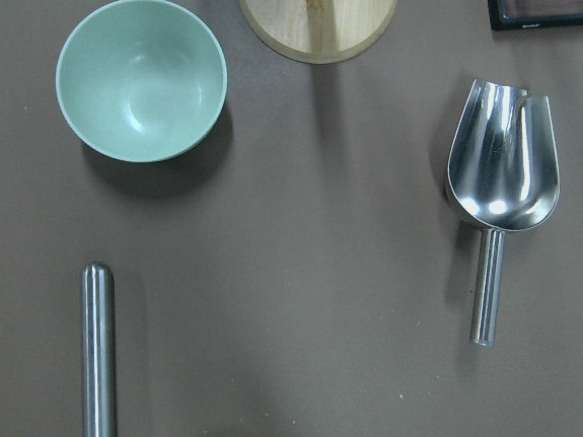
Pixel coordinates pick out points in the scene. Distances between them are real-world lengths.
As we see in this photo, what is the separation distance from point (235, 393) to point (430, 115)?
1.013ft

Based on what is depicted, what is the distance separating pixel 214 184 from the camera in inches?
16.78

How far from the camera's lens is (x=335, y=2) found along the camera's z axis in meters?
0.428

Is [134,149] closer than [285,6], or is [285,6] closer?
[134,149]

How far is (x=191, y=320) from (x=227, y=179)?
13.0 cm

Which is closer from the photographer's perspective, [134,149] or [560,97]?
[134,149]

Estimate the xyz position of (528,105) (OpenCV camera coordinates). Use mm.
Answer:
(213, -101, 414)

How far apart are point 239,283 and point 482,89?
0.920ft

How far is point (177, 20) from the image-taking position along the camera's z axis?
0.389m

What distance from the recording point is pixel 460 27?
441 mm

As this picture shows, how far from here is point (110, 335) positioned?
1.324ft

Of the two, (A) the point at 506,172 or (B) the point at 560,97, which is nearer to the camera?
(A) the point at 506,172

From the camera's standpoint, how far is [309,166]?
0.429 meters

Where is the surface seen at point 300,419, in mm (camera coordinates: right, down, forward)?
(8, 176, 414)

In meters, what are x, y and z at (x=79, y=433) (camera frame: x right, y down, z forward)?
(-0.182, 0.185, 0.409)

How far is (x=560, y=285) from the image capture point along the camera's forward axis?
1.399 feet

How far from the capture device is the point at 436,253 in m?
0.426

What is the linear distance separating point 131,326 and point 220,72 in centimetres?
23.2

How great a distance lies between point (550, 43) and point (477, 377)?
32.3 cm

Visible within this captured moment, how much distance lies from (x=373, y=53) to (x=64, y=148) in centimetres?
29.6

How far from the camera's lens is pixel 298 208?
426 mm
